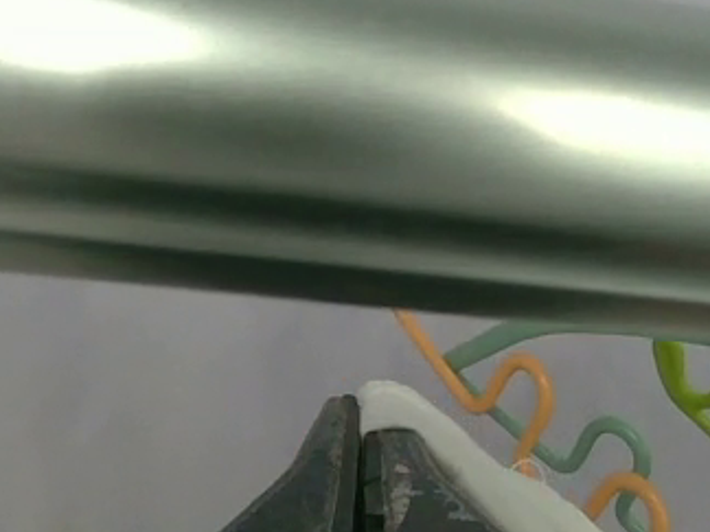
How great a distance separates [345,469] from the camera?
0.108 metres

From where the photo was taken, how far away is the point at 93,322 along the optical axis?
0.381m

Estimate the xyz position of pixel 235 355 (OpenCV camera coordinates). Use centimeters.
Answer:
(-5.4, 4.1, 39.2)

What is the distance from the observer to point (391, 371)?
39.5 centimetres

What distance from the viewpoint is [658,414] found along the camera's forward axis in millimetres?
410

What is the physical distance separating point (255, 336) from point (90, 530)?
0.183 m

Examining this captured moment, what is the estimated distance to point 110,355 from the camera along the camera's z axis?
39.3 centimetres

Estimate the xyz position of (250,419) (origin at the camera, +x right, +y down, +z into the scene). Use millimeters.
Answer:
(-51, 76, 419)

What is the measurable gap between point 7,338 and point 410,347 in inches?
7.15

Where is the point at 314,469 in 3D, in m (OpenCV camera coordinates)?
(-0.005, 0.026, 0.108)

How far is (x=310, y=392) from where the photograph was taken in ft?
1.332

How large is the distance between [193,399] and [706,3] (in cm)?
27.7

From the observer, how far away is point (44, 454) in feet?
1.433

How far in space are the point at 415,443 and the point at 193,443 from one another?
329 millimetres

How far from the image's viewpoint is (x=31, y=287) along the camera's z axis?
37.0 centimetres

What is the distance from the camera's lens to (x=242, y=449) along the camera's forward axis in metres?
0.434

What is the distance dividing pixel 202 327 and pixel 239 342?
1.8 centimetres
